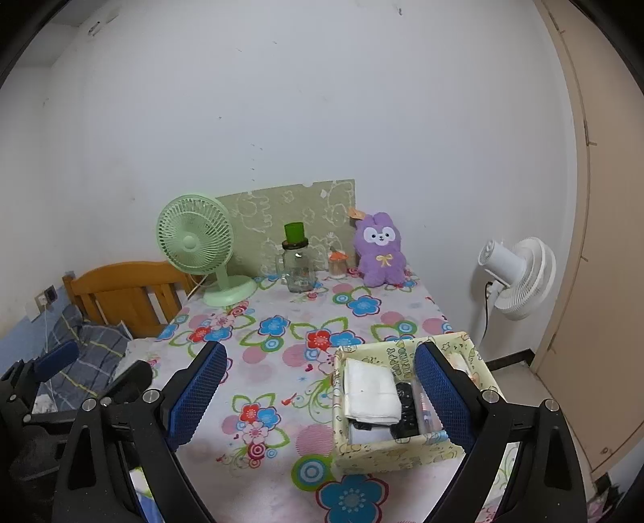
Is the purple plush bunny narrow enough for a 2 in grip? True or false?
False
Image-space vertical direction needed to move the purple plush bunny onto the yellow cartoon-print fabric bin at (383, 456): up or down?
down
is the yellow cartoon-print fabric bin at (383, 456) farther from the camera than the purple plush bunny or closer? one word please
closer
From the camera's view, does the purple plush bunny sit to the right or to the left of the white floor fan at (524, 269)?
left
Would a person carrying the yellow cartoon-print fabric bin at (383, 456) over to the white floor fan at (524, 269) have to move it toward the right or the left side of the photo?
right
Can you tell whether the yellow cartoon-print fabric bin at (383, 456) is farther from the camera or closer to it than the white floor fan at (524, 269)?
closer
Where is the yellow cartoon-print fabric bin at (383, 456) relative to the ribbed green fan at (193, 225) in the image, left or right?
right
Take the yellow cartoon-print fabric bin at (383, 456) as the reference point: in the frame, is the ribbed green fan at (193, 225) up or down from it?
up
